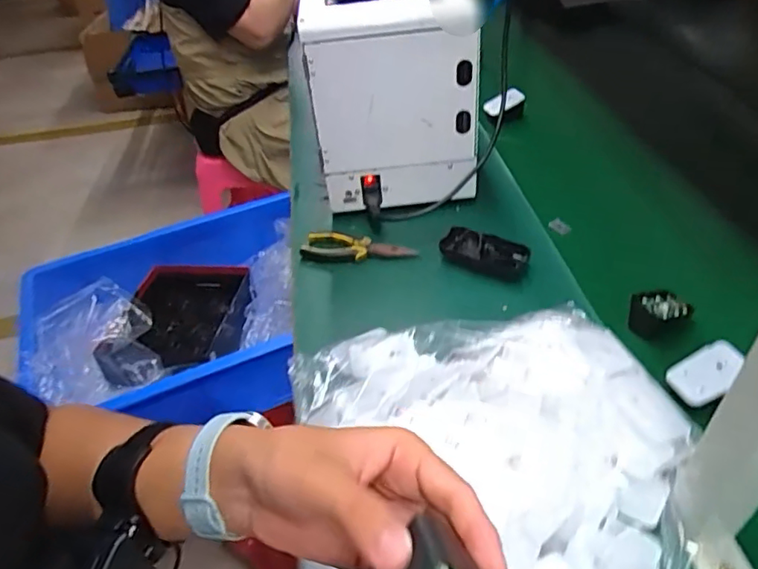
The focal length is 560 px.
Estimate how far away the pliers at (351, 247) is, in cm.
74.4
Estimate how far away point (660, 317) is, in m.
0.60
